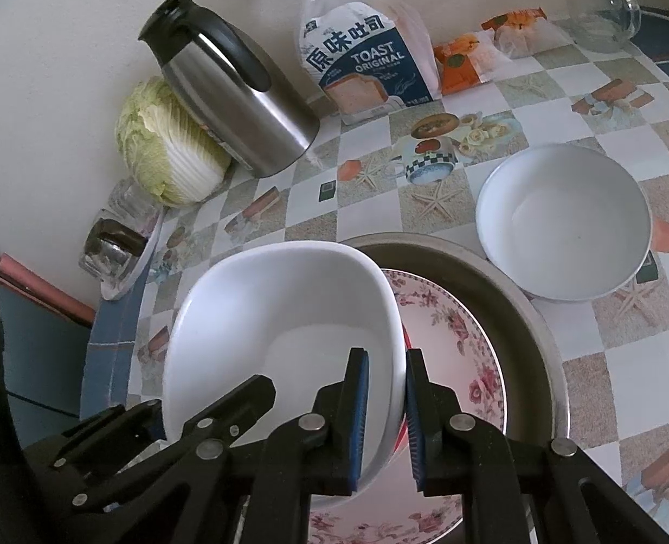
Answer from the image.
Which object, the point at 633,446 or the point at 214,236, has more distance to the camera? the point at 214,236
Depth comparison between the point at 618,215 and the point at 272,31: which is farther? the point at 272,31
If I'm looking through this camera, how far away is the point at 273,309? 179 millimeters
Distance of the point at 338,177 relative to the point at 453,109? 149 millimeters
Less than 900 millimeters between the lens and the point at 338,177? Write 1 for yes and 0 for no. 1
